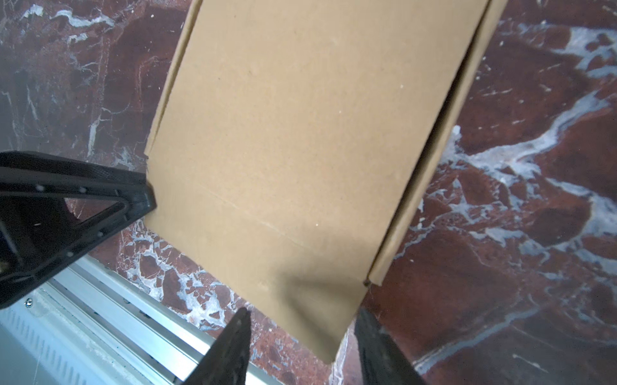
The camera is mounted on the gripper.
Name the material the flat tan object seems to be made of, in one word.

Cardboard

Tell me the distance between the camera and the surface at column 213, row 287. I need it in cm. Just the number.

17.9

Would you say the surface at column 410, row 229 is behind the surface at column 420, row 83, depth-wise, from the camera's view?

Yes

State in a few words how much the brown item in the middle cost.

Can't tell from the photo.

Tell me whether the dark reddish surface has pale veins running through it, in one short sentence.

Yes, it has pale veins running through it.

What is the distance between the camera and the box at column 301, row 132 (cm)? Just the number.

10.7

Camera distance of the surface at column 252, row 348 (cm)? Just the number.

16.6

